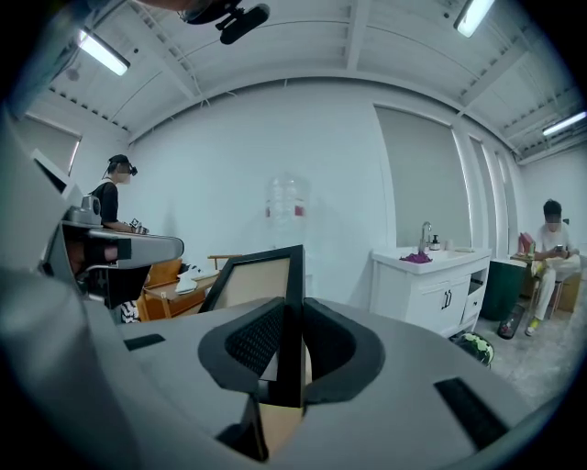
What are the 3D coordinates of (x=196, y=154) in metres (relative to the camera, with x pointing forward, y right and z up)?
(1.275, -1.115, 0.859)

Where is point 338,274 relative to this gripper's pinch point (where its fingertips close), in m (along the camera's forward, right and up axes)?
(0.964, 0.367, -0.304)

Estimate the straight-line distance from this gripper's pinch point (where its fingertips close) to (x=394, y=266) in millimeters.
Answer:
918

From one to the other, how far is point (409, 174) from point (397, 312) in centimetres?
122.4

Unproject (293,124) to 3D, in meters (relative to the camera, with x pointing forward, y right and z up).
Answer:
(1.162, -0.007, 1.030)

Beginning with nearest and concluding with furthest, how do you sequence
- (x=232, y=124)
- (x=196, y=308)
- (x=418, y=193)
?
1. (x=196, y=308)
2. (x=418, y=193)
3. (x=232, y=124)

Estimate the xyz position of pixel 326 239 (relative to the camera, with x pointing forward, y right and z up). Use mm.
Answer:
(1092, 259, -73)

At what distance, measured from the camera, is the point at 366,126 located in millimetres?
1088

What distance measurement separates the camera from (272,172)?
116.4 centimetres

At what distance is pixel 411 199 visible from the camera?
1063 millimetres

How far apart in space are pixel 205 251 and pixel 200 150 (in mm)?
1144

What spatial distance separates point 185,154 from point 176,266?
129.7 cm

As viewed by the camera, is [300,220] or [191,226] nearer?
[300,220]

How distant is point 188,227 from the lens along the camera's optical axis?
48.96 inches

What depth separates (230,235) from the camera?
3.893 ft

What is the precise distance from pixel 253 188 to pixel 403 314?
4.682ft

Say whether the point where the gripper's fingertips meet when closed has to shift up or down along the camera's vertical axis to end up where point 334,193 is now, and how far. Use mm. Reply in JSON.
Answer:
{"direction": "up", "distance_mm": 357}

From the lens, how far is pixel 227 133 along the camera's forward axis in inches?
48.77

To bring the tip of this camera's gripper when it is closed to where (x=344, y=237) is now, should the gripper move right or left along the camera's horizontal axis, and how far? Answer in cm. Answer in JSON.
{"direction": "right", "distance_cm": 40.7}

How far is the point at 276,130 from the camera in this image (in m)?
1.178

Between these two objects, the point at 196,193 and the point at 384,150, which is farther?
the point at 196,193

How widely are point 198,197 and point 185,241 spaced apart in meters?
0.484

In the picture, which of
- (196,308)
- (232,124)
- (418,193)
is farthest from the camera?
(232,124)

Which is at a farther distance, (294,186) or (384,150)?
(384,150)

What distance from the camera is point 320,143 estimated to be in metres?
1.128

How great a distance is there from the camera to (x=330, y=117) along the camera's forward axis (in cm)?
112.7

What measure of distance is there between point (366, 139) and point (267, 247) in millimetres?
1353
